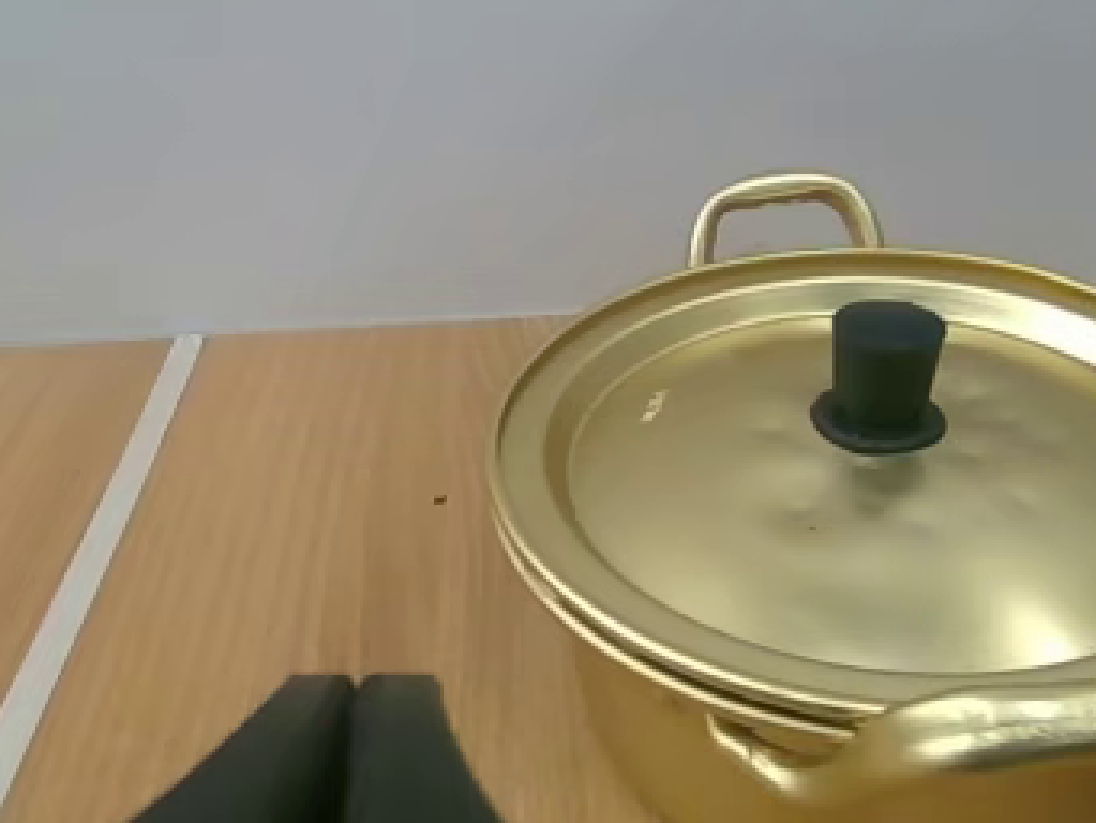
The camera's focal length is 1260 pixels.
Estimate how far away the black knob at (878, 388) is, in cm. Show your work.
Physical span ≈ 3.2 cm
Edges: (876, 452), (881, 301)
Apparent span = sqrt((881 - 876)^2 + (452 - 301)^2) = 151 px
Depth = focal length * physical span / apparent span = 1260 * 3.2 / 151 = 26.7 cm
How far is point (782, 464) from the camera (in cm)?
25.7
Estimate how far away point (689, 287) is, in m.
0.33
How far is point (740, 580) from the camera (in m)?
0.23
